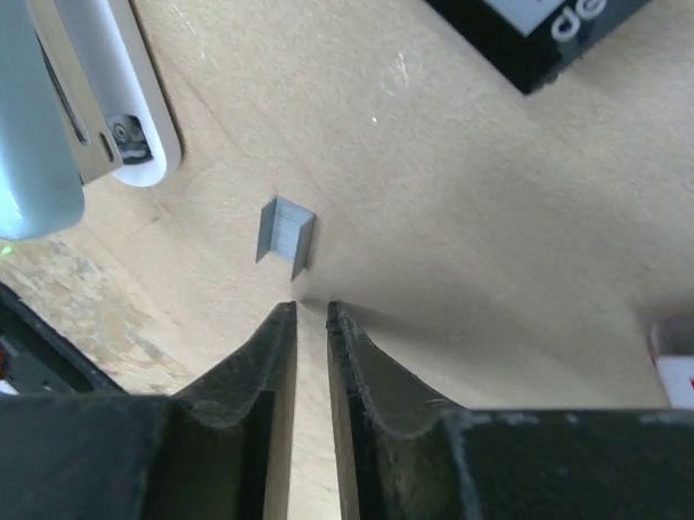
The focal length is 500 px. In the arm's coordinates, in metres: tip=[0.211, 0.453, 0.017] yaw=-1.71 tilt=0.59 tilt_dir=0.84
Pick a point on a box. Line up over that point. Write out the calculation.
Box: at (532, 17)
Going straight down, the gripper lands at: (324, 323)
Error right in the picture ≈ 0.050 m
Error up in the picture ≈ 0.090 m
Picture right, in the arm's axes = (cos(yaw), sin(yaw)) = (cos(-1.71), sin(-1.71)) = (-0.139, -0.990)
Picture up, in the arm's axes = (-sin(yaw), cos(yaw)) = (0.990, -0.139)
Move = error right × picture right + error up × picture up = 0.050 × (-0.139, -0.990) + 0.090 × (0.990, -0.139) = (0.082, -0.062) m
Target = tip + move = (0.211, 0.453) + (0.082, -0.062) = (0.293, 0.391) m
Length of the move = √(0.082² + (-0.062)²) = 0.103 m
Lined up before the move (within 0.02 m)? 0.103 ≥ 0.02, so no
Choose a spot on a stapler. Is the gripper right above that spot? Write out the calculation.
Stapler: at (23, 46)
Going straight down, the gripper lands at: (324, 323)
Error right in the picture ≈ -0.049 m
Error up in the picture ≈ 0.082 m
Picture right, in the arm's axes = (cos(yaw), sin(yaw)) = (cos(-1.71), sin(-1.71)) = (-0.139, -0.990)
Picture up, in the arm's axes = (-sin(yaw), cos(yaw)) = (0.990, -0.139)
Move = error right × picture right + error up × picture up = -0.049 × (-0.139, -0.990) + 0.082 × (0.990, -0.139) = (0.088, 0.037) m
Target = tip + move = (0.211, 0.453) + (0.088, 0.037) = (0.299, 0.490) m
Length of the move = √(0.088² + 0.037²) = 0.095 m
Lined up (within 0.02 m)? 0.095 ≥ 0.02, so no
